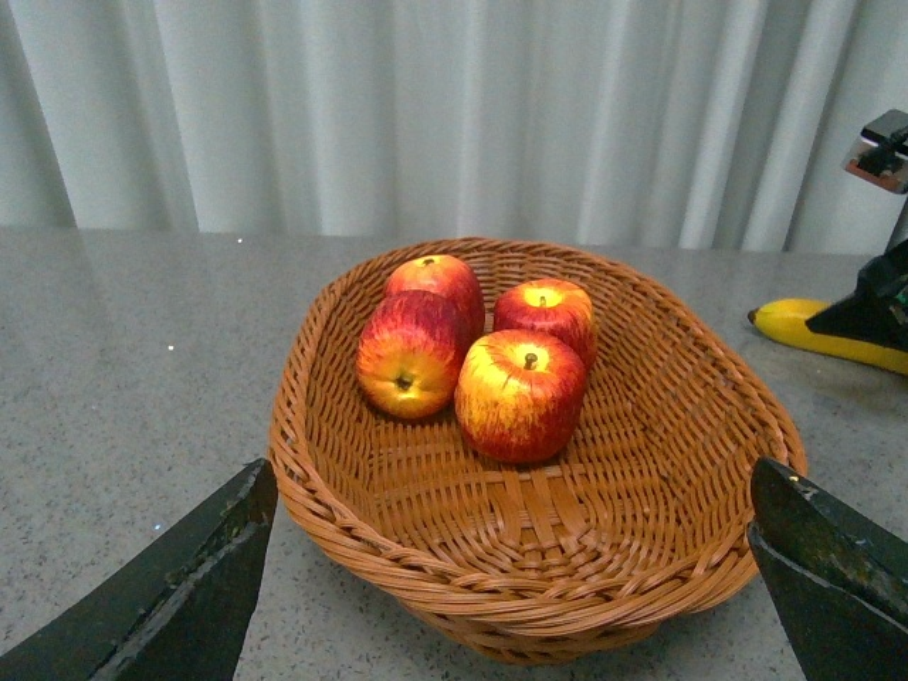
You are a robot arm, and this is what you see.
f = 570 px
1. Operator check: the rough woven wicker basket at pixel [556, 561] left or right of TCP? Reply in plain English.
In this image, the rough woven wicker basket at pixel [556, 561] sits on the gripper's right.
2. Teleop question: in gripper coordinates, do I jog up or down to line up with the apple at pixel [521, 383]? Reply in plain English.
In the gripper frame, the vertical direction toward the apple at pixel [521, 383] is down.
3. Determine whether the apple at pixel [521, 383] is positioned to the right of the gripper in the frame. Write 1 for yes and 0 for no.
1
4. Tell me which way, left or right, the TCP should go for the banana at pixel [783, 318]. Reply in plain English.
To center on the banana at pixel [783, 318], the arm must translate right.
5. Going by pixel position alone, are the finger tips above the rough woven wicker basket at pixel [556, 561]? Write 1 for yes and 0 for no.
1.
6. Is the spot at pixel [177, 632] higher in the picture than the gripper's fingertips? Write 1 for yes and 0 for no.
0.
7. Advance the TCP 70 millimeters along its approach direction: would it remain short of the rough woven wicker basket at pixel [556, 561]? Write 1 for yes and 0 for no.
1
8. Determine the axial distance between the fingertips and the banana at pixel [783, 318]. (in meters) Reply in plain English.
Along the gripper's pointing direction, the banana at pixel [783, 318] lies ahead of the fingertips by 0.324 meters.
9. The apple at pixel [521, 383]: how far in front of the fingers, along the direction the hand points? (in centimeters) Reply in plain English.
Depth-wise, along the approach, the apple at pixel [521, 383] lies in front of the fingers by 15.4 centimeters.
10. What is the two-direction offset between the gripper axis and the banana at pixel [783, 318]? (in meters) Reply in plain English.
Aligning the claw with the banana at pixel [783, 318] in the gripper frame takes 0.256 meters right and 0.135 meters down.
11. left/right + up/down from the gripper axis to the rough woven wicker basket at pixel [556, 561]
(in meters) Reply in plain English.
The in-plane displacement from the gripper axis to the rough woven wicker basket at pixel [556, 561] amounts to 0.037 meters right and 0.139 meters down.
